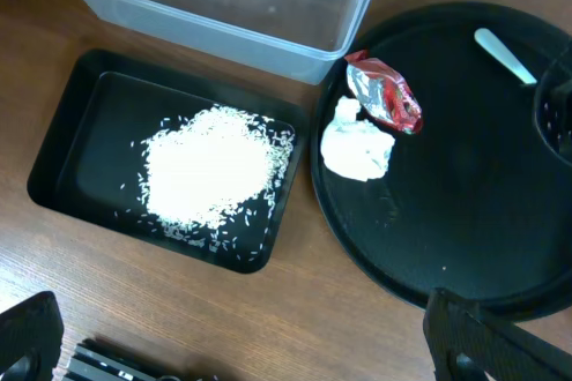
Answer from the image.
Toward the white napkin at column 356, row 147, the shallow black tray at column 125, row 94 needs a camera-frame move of 26.3 centimeters right, 6.8 centimeters down and 4.8 centimeters back.
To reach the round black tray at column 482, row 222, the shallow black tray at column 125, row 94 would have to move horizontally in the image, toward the right.
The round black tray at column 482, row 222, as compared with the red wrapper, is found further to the right in the image.
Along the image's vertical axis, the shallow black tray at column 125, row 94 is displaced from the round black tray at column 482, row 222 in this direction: up.
